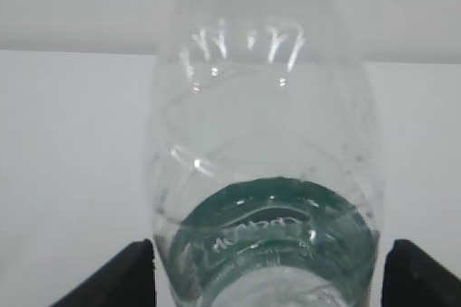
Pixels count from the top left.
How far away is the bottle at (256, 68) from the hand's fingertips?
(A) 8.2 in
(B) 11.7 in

B

